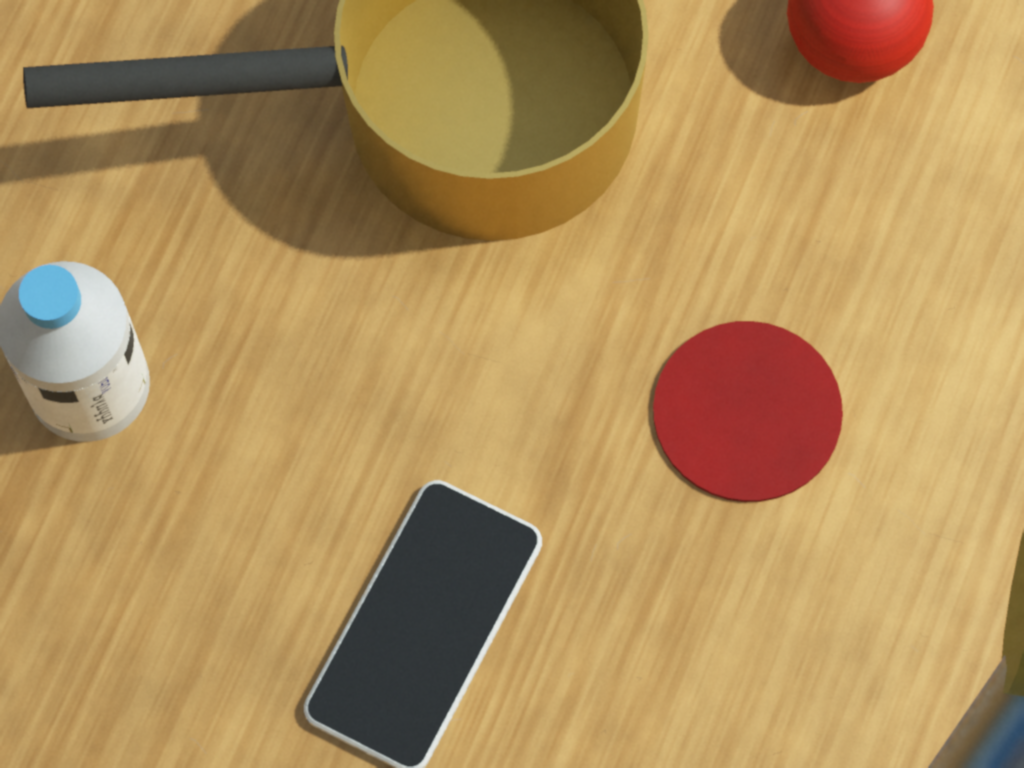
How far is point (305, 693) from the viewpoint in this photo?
154.4 centimetres

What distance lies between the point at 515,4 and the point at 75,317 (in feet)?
1.143

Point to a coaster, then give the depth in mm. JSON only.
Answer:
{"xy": [747, 411], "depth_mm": 1590}

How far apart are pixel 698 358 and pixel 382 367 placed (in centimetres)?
17.5

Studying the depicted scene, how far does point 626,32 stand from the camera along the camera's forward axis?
5.341 ft

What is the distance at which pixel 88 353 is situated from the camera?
4.897ft

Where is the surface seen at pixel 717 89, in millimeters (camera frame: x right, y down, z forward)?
(118, -169, 1658)

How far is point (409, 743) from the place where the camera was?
5.008 ft

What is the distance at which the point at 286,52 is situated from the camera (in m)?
1.559

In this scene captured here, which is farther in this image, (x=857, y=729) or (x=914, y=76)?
(x=914, y=76)

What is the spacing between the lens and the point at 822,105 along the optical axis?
1654 millimetres

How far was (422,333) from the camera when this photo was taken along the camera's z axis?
1.610 m

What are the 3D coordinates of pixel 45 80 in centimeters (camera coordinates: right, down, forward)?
(-24.6, -16.0, 152.6)

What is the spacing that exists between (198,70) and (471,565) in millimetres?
302

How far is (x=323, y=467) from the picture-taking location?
1.585m

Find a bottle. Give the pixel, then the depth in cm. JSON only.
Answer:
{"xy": [74, 351], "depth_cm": 148.9}

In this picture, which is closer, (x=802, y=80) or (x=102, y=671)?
(x=102, y=671)

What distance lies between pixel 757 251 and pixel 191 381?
32.4 cm

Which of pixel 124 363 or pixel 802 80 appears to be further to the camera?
pixel 802 80
